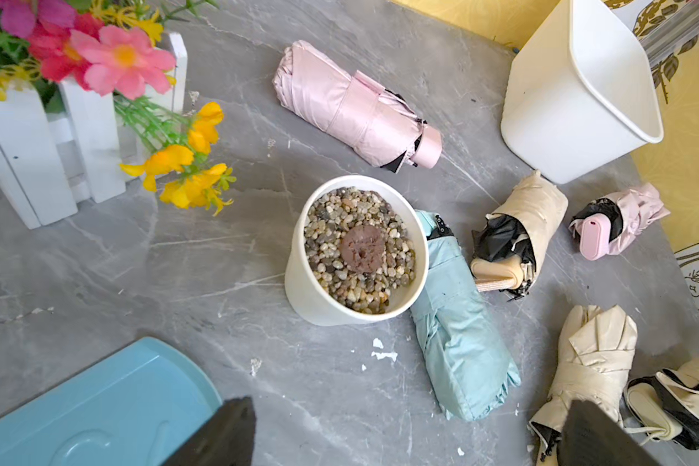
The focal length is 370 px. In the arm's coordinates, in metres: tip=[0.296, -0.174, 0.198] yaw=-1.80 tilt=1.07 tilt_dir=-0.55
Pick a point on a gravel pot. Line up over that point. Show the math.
Gravel pot: pixel (333, 311)
Going straight down, the gripper lands at: (256, 430)
Offset right in the image ≈ 0.019 m
Offset up in the image ≈ 0.056 m
Image right, in the arm's axes = (cos(yaw), sin(yaw)) = (cos(-1.80), sin(-1.80)) = (-0.227, -0.974)
Image up, in the arm's axes = (-sin(yaw), cos(yaw)) = (0.974, -0.227)
Move = offset right × image right + offset up × image up = 0.019 × (-0.227, -0.974) + 0.056 × (0.974, -0.227) = (0.050, -0.031) m
New position = tip + move = (0.296, -0.174) + (0.050, -0.031) = (0.346, -0.205) m
Distance to move = √(0.050² + (-0.031)²) = 0.059 m
Lined up to begin with (within 0.02 m)? 0.059 ≥ 0.02, so no
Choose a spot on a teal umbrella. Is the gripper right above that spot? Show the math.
Teal umbrella: pixel (473, 371)
Going straight down, the gripper lands at: (256, 430)
Offset right in the image ≈ 0.144 m
Offset up in the image ≈ 0.037 m
Image right, in the arm's axes = (cos(yaw), sin(yaw)) = (cos(-1.80), sin(-1.80)) = (-0.227, -0.974)
Image up, in the arm's axes = (-sin(yaw), cos(yaw)) = (0.974, -0.227)
Move = offset right × image right + offset up × image up = 0.144 × (-0.227, -0.974) + 0.037 × (0.974, -0.227) = (0.003, -0.149) m
New position = tip + move = (0.296, -0.174) + (0.003, -0.149) = (0.299, -0.323) m
Distance to move = √(0.003² + (-0.149)²) = 0.149 m
Lined up (within 0.02 m)? 0.149 ≥ 0.02, so no
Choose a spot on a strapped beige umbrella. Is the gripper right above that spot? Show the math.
Strapped beige umbrella: pixel (598, 335)
Going straight down, the gripper lands at: (256, 430)
Offset right in the image ≈ 0.302 m
Offset up in the image ≈ 0.077 m
Image right, in the arm's axes = (cos(yaw), sin(yaw)) = (cos(-1.80), sin(-1.80)) = (-0.227, -0.974)
Image up, in the arm's axes = (-sin(yaw), cos(yaw)) = (0.974, -0.227)
Move = offset right × image right + offset up × image up = 0.302 × (-0.227, -0.974) + 0.077 × (0.974, -0.227) = (0.006, -0.312) m
New position = tip + move = (0.296, -0.174) + (0.006, -0.312) = (0.302, -0.486) m
Distance to move = √(0.006² + (-0.312)²) = 0.312 m
Lined up (within 0.02 m)? 0.312 ≥ 0.02, so no
